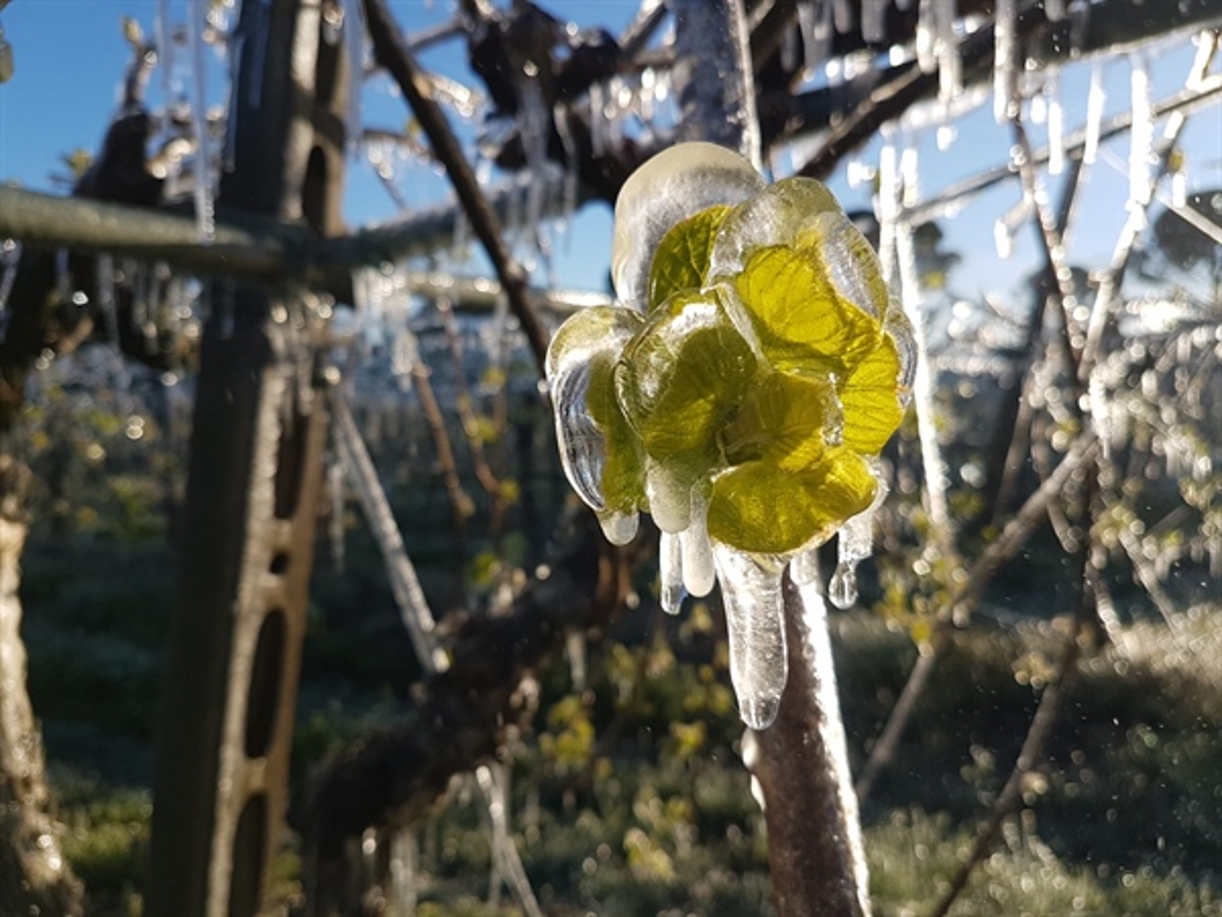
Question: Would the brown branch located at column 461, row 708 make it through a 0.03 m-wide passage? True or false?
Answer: False

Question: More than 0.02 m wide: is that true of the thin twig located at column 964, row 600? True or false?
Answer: False

